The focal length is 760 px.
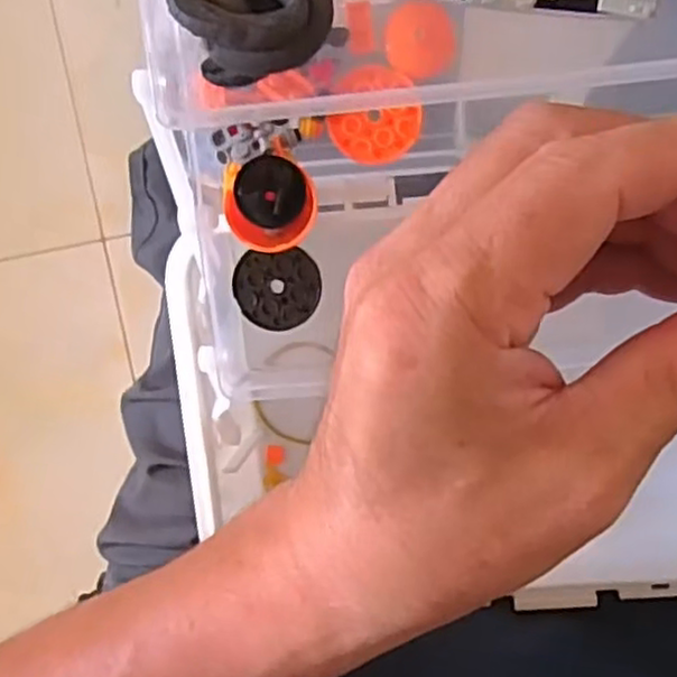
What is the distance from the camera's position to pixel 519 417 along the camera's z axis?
0.165 meters

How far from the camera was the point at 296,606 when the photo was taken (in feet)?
0.634

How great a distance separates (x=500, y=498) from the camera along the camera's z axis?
168mm

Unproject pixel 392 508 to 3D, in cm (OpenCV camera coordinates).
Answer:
(1.3, 3.9, 17.3)

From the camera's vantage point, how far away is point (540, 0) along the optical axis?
21.6 centimetres

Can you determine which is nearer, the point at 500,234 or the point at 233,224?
the point at 500,234

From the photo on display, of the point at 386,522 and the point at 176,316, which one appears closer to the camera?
the point at 386,522

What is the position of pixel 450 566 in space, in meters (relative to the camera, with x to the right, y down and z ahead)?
(0.026, 0.053, 0.173)

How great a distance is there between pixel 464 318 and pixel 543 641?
177 mm

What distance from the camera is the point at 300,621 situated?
0.631 feet

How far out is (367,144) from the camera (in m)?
0.261

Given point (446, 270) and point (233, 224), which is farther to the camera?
point (233, 224)

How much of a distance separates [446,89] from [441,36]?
0.050 metres

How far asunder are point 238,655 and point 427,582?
60 mm

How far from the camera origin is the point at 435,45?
258 millimetres

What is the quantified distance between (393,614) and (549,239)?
3.76 inches

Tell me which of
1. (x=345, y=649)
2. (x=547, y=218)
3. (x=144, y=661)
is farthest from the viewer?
(x=144, y=661)

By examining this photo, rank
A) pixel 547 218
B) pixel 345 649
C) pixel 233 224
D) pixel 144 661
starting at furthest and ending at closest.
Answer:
pixel 233 224
pixel 144 661
pixel 345 649
pixel 547 218

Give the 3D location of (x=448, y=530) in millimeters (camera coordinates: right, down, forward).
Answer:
(25, 44, 171)

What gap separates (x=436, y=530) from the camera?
17.1 centimetres

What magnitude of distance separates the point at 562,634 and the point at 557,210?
19.2 cm

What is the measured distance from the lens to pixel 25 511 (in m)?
0.916

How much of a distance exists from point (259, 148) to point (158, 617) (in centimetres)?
15.1
